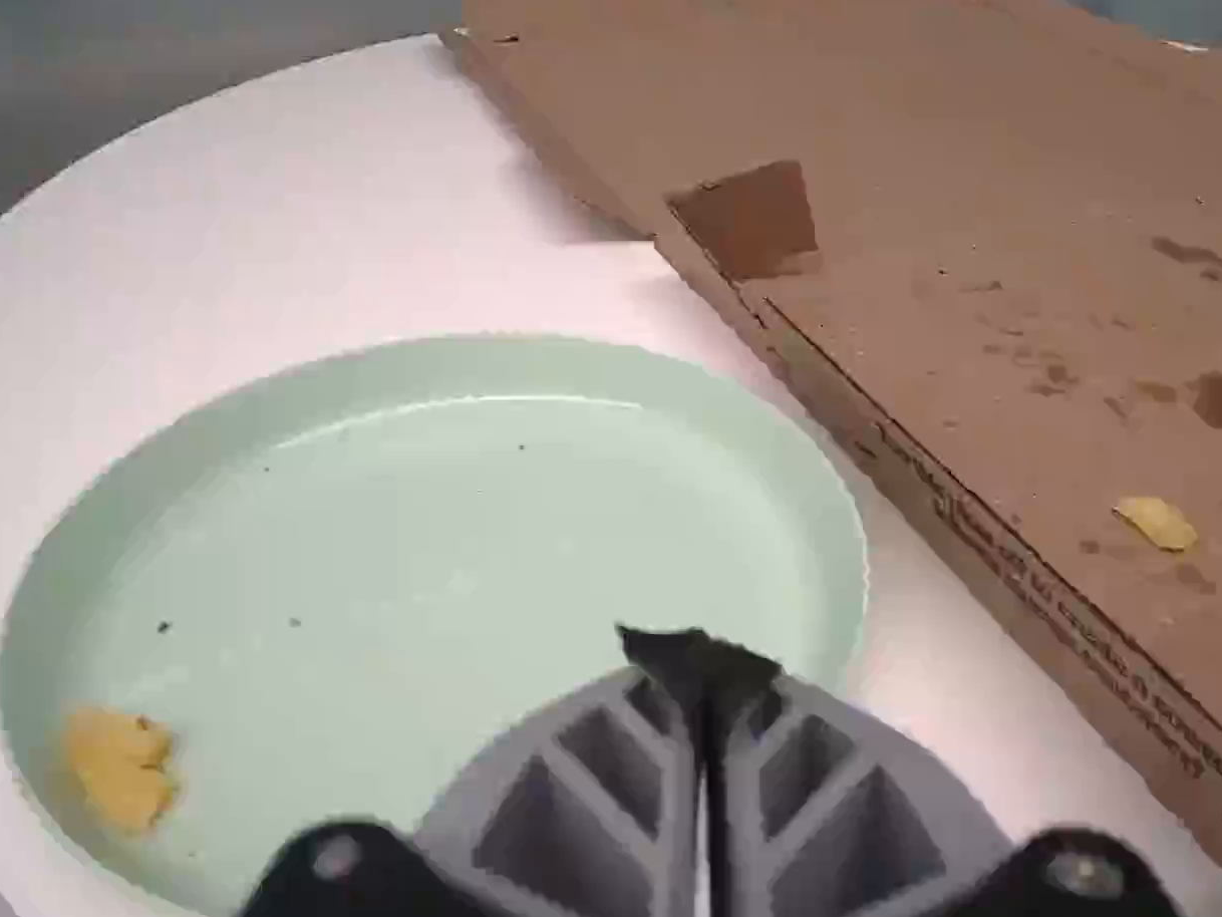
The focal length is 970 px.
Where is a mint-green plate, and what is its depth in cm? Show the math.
Position in the image: (374, 551)
Endpoints: (6, 738), (805, 433)
Size in pixels = √((805 − 6)² + (738 − 433)²) = 855 px
Real size ≈ 18.5 cm
Depth = focal length × real size ÷ size in pixels = 970 × 18.5 ÷ 855 = 21.0 cm
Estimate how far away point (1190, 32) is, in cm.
127.1
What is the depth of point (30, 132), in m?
0.73
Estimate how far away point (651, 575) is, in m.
0.23
